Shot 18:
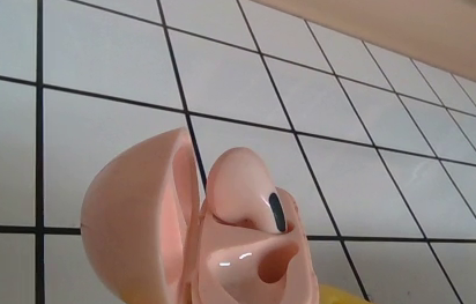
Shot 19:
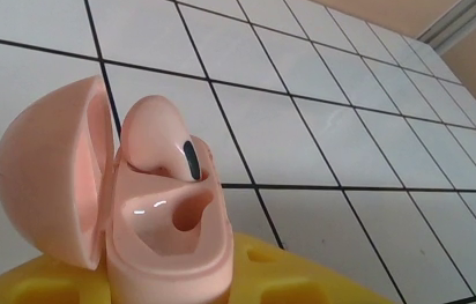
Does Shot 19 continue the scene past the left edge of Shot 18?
No.
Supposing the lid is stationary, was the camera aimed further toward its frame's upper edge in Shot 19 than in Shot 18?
No.
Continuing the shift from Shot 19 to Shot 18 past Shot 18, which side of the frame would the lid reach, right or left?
Right.
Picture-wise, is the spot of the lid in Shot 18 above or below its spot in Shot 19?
Below.
